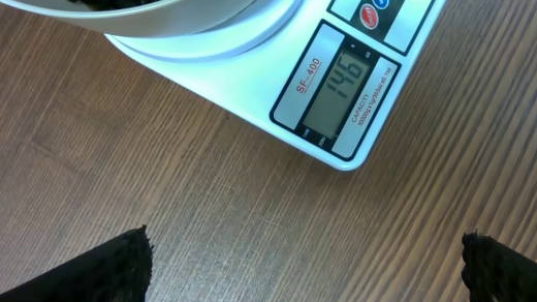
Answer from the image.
Along where the gripper points, the separation between its tips and the display at (x=347, y=73) is 12.5 centimetres.
The scale at (x=304, y=63) sits 12.6 centimetres from the gripper's fingertips.
In end-effector coordinates, the vertical delta from the gripper's pointing axis to the display at (x=347, y=73) is 1.5 centimetres up.
The horizontal offset in the image from the tool tip to the display at (x=347, y=73) is 2.0 centimetres to the right.
